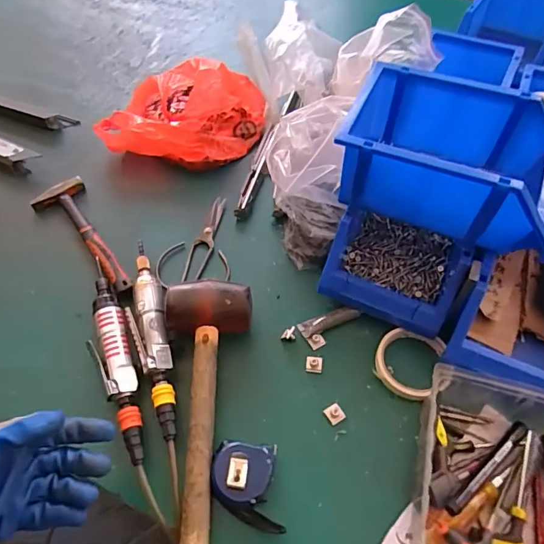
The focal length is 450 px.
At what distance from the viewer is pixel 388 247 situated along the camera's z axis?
0.640 meters

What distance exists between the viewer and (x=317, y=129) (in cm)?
67.7

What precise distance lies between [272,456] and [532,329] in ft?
1.198

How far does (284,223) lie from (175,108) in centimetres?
35.2

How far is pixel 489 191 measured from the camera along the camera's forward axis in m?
0.470

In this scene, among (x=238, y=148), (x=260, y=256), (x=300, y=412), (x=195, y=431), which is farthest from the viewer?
(x=238, y=148)

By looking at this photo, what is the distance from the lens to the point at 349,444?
1.796 feet

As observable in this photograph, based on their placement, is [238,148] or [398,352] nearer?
[398,352]

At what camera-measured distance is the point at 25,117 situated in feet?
2.711

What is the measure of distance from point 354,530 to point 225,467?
0.151 m

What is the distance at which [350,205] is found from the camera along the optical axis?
1.898 feet

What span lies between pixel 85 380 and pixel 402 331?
434 mm

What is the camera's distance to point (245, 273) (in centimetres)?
67.7

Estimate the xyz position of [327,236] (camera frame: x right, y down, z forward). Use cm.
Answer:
(7.6, -5.1, 64.6)

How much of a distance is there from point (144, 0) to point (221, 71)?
0.541 m

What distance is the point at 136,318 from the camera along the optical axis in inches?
23.29

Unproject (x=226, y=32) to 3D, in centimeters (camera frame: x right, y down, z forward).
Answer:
(-11.2, -58.1, 106.4)

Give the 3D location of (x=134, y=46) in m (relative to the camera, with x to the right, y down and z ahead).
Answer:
(-0.315, -0.516, 0.988)

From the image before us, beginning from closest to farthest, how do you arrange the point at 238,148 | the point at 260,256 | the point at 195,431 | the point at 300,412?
1. the point at 195,431
2. the point at 300,412
3. the point at 260,256
4. the point at 238,148

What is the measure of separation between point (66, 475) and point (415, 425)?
0.386 meters

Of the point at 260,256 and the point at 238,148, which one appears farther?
the point at 238,148

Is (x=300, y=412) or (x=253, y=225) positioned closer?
(x=300, y=412)

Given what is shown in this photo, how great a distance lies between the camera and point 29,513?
38.2cm
